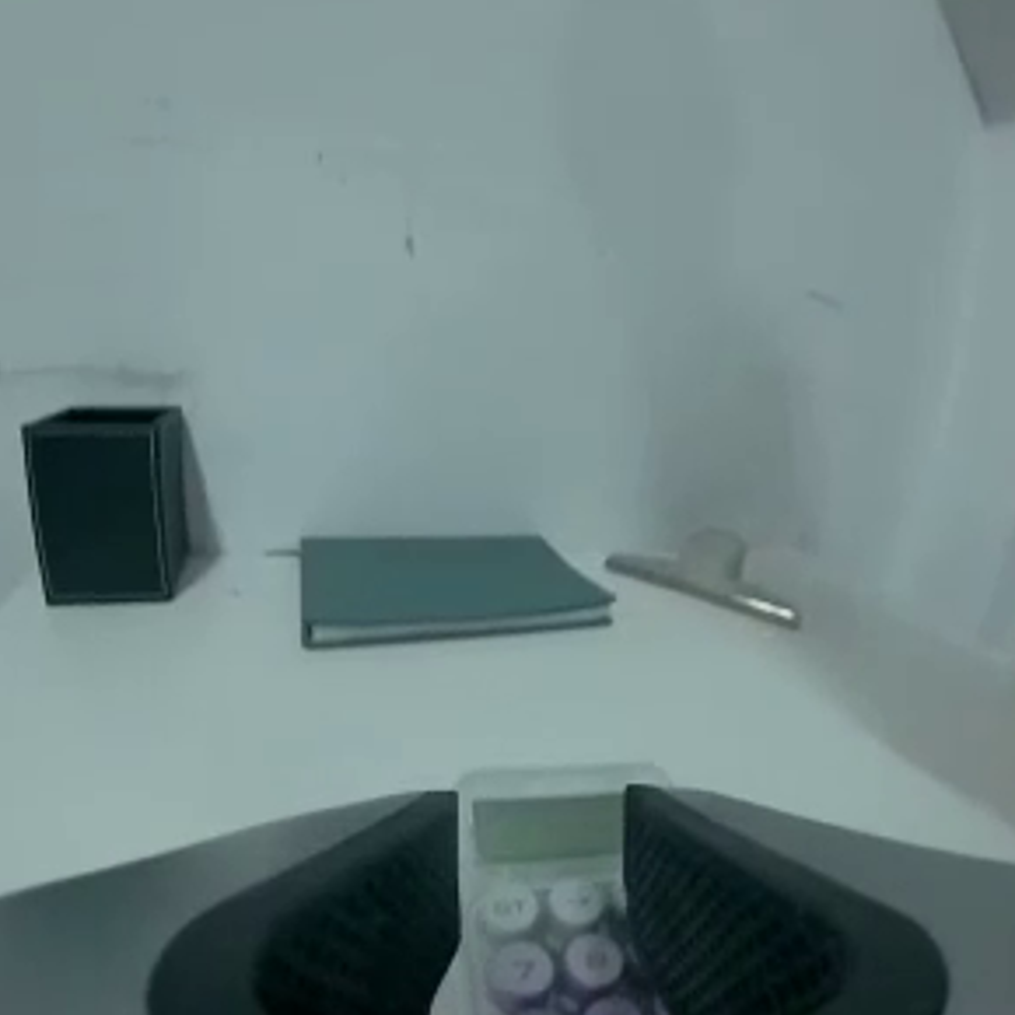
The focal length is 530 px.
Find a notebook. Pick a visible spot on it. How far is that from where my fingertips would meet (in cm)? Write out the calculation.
Where the fingertips would meet: pixel (581, 780), depth ≈ 11.0 cm
Notebook: pixel (446, 589), depth ≈ 38.1 cm
Ahead = object depth − fingertip depth = 38.1 − 11.0 = 27.1 cm
Right of the fingertips ≈ -8.0 cm
Down from the fingertips ≈ -1.5 cm
Distance = √(ahead² + right² + down²) = √(27.1² + (-8.0)² + (-1.5)²) = 28.3 cm
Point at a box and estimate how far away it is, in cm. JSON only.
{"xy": [106, 505], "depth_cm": 28.6}
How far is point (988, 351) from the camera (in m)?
0.707
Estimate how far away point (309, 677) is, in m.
0.286
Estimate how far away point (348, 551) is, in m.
0.417
